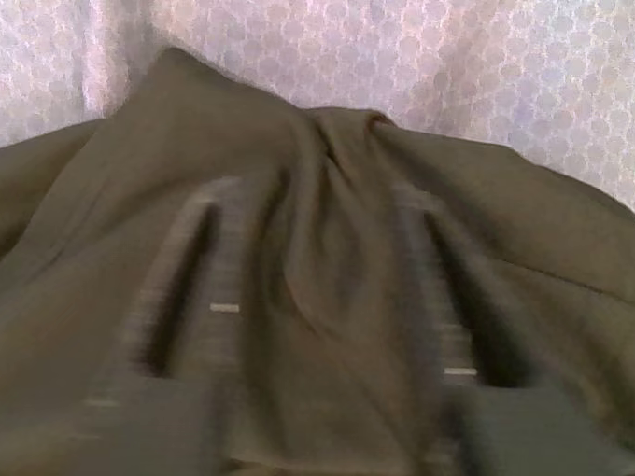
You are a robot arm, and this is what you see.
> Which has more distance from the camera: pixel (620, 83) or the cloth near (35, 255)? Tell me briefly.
I think pixel (620, 83).
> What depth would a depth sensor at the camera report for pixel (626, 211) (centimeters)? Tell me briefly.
17.7 centimetres.
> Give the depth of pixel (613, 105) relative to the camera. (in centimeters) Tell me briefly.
The depth is 20.1 centimetres.
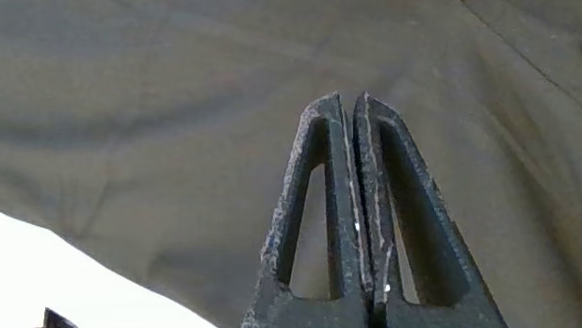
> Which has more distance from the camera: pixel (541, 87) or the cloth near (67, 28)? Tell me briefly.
I think the cloth near (67, 28).
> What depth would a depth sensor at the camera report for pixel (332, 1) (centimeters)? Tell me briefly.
19.8 centimetres.
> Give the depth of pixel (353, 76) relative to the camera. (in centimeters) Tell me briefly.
The depth is 19.6 centimetres.
